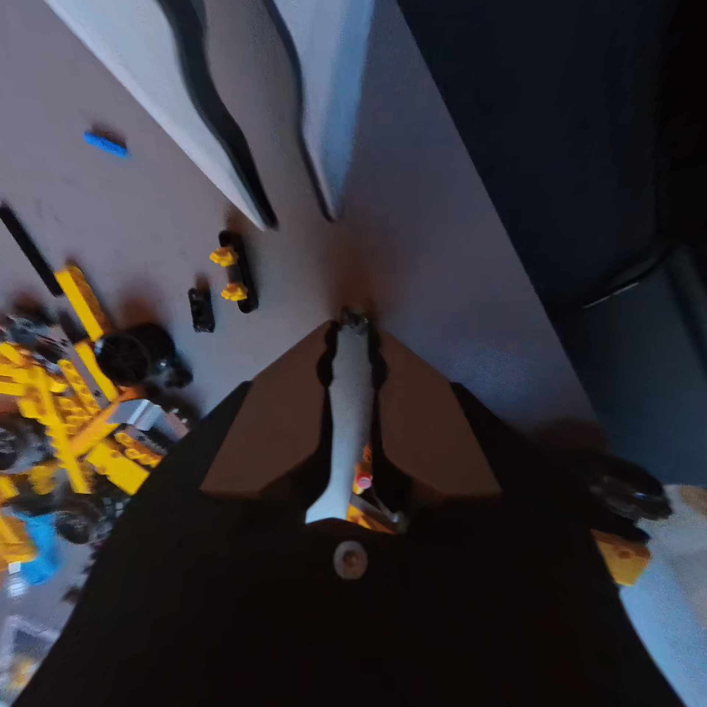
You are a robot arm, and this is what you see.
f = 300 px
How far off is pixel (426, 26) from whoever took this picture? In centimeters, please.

Approximately 18.1 cm.

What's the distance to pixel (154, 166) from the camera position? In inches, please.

Approximately 5.5 in.

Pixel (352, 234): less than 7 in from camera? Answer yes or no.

Yes.

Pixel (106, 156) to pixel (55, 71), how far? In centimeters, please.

Approximately 3.6 cm.

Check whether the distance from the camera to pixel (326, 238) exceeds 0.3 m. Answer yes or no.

No.

